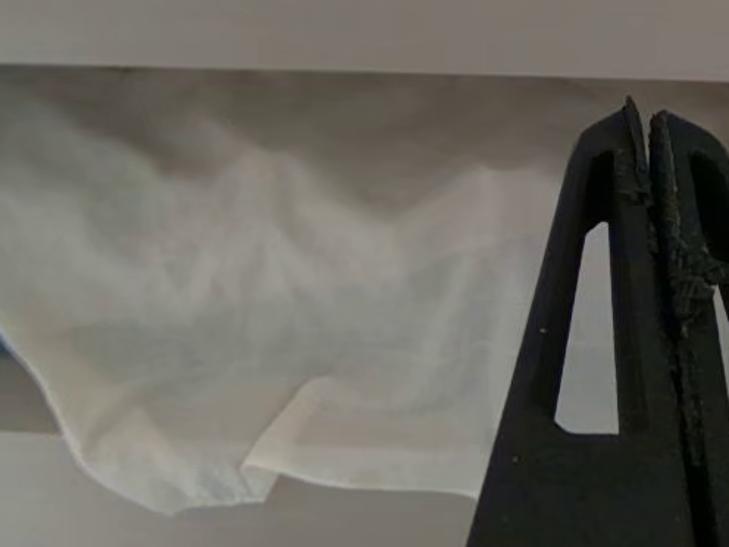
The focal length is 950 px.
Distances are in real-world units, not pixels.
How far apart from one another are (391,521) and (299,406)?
148 millimetres

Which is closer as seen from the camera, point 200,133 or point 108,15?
point 108,15

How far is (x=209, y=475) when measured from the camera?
879 millimetres

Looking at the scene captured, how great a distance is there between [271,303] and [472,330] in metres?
0.17

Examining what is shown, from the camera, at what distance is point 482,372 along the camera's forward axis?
789 millimetres

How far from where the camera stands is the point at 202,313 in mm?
863

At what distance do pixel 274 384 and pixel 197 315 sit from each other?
3.48 inches

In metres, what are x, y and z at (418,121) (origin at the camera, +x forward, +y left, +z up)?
(0.812, -0.047, 0.129)

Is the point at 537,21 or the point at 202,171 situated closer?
the point at 537,21

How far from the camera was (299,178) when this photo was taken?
2.563ft

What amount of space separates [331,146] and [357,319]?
14.6cm

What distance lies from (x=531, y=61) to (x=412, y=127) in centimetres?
29.8

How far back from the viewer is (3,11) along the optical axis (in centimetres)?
57.2

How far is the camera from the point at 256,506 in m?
0.94

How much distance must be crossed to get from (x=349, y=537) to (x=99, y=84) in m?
0.47

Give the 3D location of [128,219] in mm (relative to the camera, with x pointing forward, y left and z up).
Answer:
(853, 189, 47)

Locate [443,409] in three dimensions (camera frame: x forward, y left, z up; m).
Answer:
(0.813, -0.068, -0.112)

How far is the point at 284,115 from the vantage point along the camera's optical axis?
0.82 m

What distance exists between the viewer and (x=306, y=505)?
91.9cm

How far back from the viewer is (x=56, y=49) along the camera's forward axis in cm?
58.6

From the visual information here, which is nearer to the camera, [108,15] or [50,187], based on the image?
[108,15]
